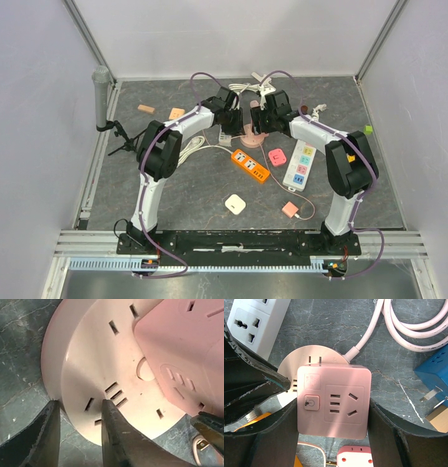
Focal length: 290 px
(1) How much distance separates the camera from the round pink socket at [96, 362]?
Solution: About 13.8 cm.
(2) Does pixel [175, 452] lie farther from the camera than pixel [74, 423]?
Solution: Yes
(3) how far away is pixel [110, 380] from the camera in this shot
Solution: It's about 14.7 cm away.
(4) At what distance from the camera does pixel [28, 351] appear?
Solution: Looks like 14.9 cm.
